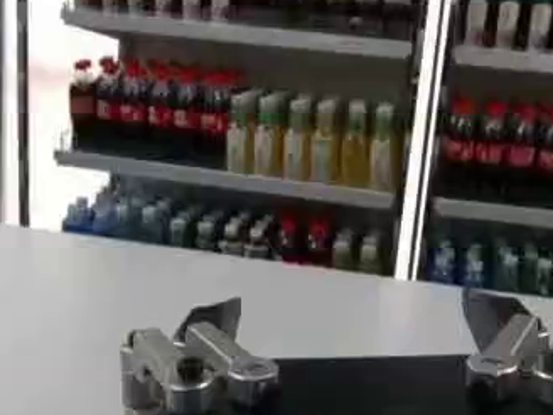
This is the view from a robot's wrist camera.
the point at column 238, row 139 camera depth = 140.6 cm
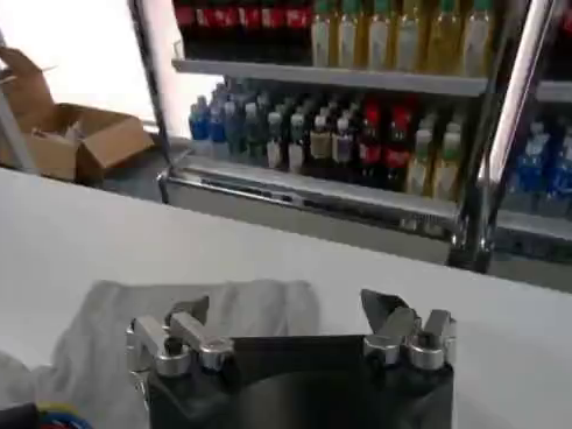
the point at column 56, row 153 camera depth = 186.9 cm
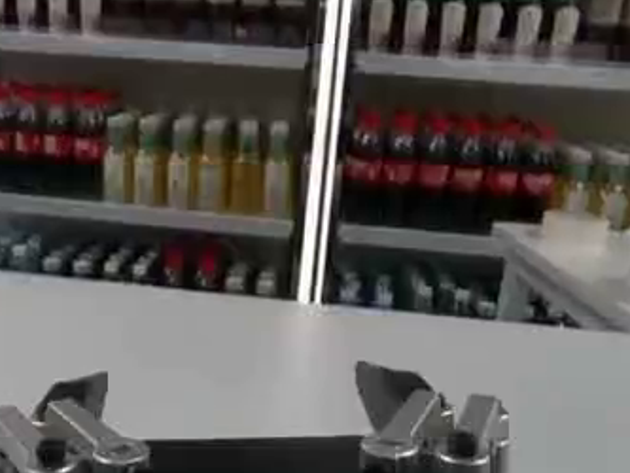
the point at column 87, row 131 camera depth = 134.4 cm
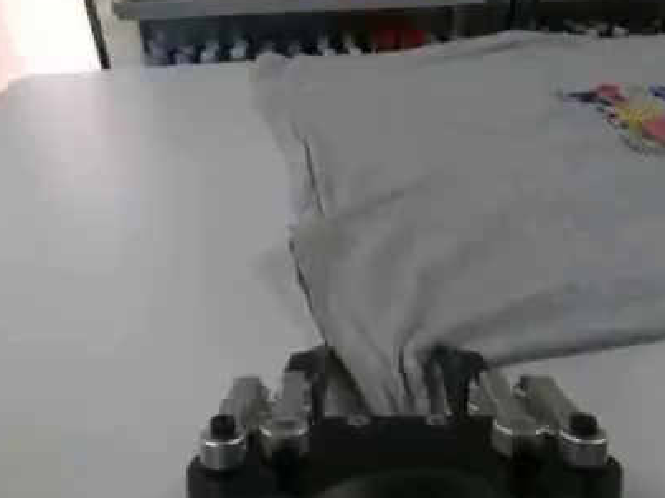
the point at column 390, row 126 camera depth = 43.2 cm
